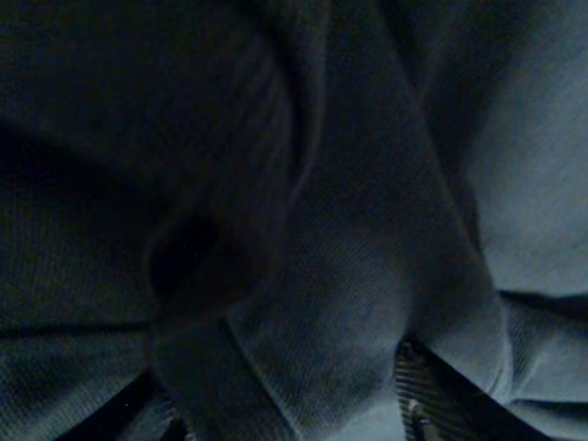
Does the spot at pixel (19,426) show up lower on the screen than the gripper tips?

Yes.

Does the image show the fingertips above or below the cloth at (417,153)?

Below.

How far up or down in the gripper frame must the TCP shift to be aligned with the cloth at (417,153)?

Up by 47 millimeters.

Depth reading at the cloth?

86 millimeters.

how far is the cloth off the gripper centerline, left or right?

Right by 26 millimeters.

